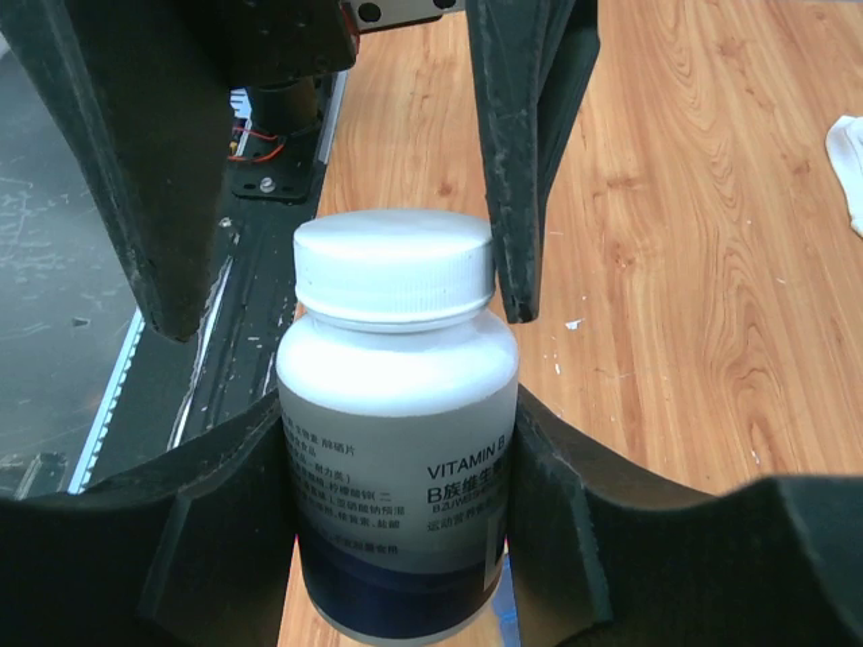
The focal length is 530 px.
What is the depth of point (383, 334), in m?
0.090
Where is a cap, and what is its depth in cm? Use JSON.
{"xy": [384, 266], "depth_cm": 8.4}
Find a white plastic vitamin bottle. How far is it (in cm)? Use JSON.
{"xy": [397, 370], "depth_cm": 8.9}
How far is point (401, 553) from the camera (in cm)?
9.8
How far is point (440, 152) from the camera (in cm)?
51.6
